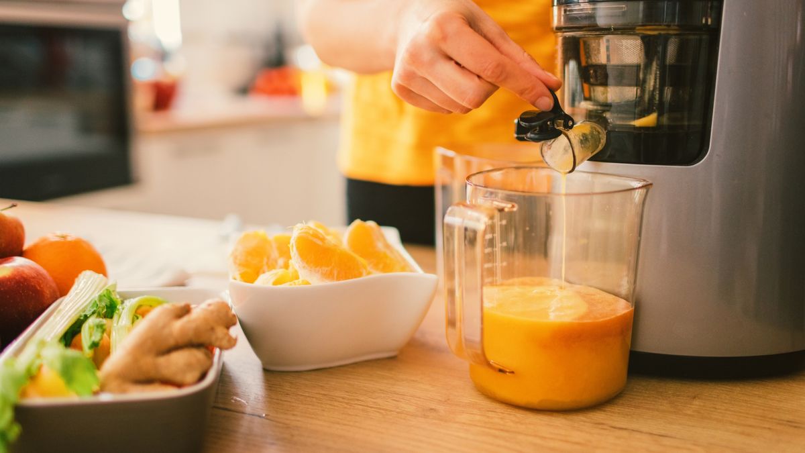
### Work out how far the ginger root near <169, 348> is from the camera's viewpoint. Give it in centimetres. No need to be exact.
Looks like 67 centimetres.

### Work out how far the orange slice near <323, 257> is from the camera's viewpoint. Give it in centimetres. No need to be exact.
Looks like 77 centimetres.

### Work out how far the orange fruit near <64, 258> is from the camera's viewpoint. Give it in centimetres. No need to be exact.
Looks like 86 centimetres.

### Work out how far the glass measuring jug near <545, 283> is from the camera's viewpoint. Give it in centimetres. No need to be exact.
Looks like 78 centimetres.

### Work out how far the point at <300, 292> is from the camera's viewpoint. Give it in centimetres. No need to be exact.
Looks like 77 centimetres.

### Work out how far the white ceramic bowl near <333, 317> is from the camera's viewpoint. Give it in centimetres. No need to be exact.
Looks like 79 centimetres.

